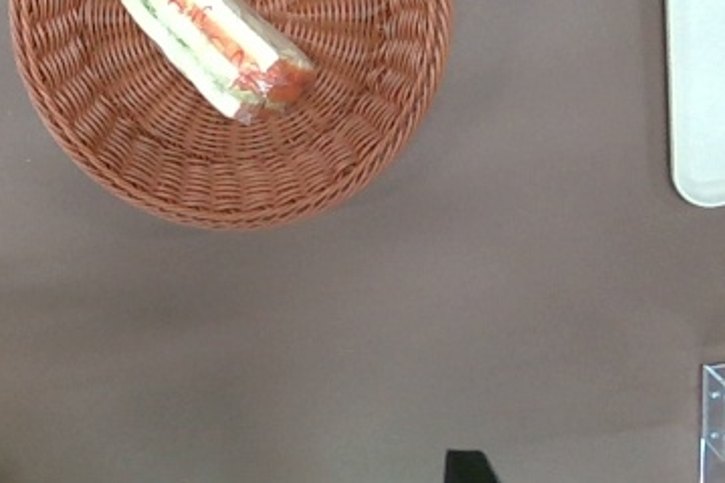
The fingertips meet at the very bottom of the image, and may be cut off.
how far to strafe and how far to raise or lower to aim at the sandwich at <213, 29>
2.5 cm left and 10.9 cm up
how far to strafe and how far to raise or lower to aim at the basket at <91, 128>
11.9 cm left and 4.4 cm up
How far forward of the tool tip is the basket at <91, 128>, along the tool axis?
41.1 cm
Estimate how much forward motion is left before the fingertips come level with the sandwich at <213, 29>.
33.4 cm
